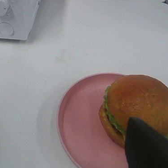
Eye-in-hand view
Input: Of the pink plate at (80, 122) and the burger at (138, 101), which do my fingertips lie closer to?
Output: The burger.
